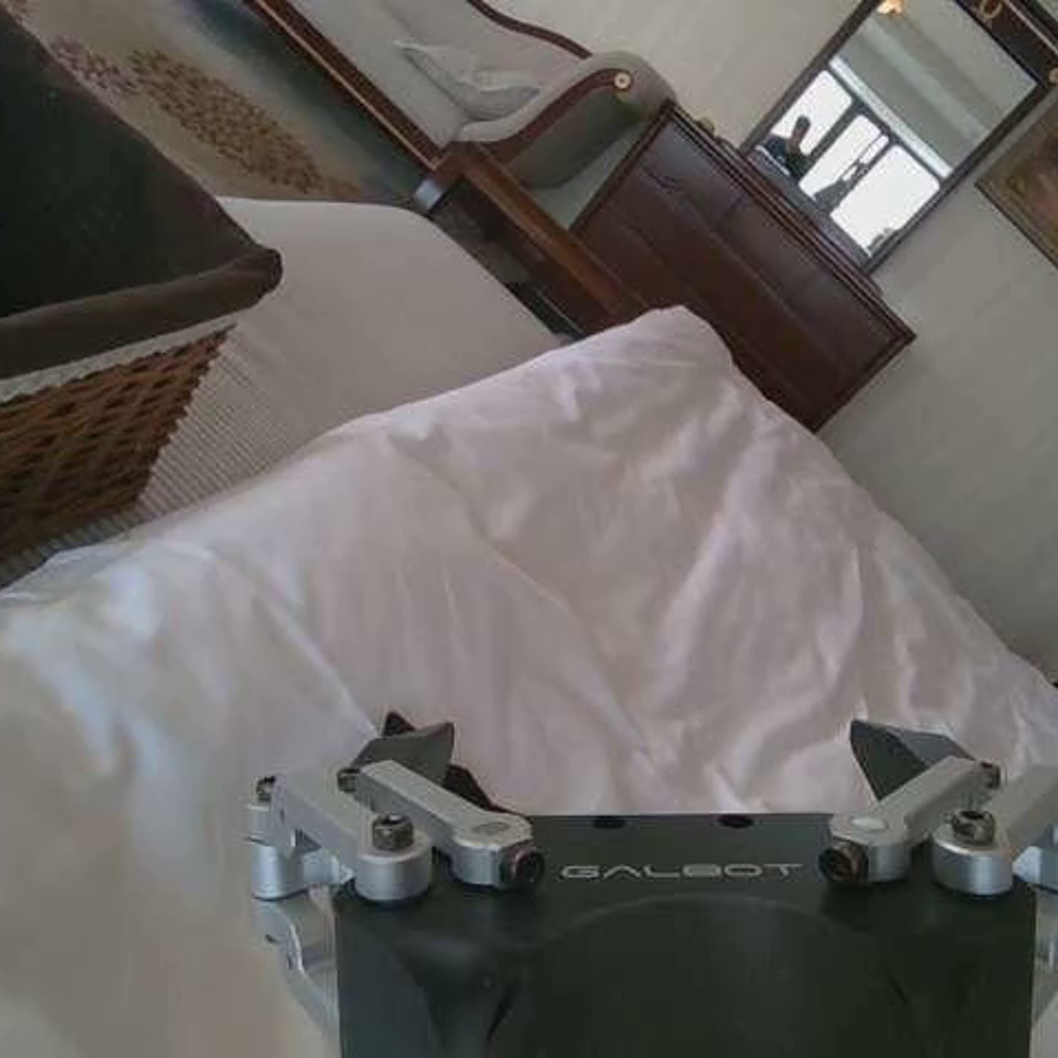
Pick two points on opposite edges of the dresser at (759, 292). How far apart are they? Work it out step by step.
Actual size ≈ 111.9 cm
Opposite edges: (621, 165), (860, 384)
Size in pixels = √((860 − 621)² + (384 − 165)²) = 324 px
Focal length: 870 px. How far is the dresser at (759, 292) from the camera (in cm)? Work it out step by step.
Distance from the camera = focal length × actual size ÷ size in pixels = 870 × 111.9 ÷ 324 = 300.5 cm
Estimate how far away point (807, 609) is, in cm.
91.9
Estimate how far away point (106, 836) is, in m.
0.265
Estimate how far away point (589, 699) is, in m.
0.529
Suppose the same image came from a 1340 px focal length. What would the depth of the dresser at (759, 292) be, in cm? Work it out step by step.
Distance from the camera = focal length × actual size ÷ size in pixels = 1340 × 111.9 ÷ 324 = 462.8 cm
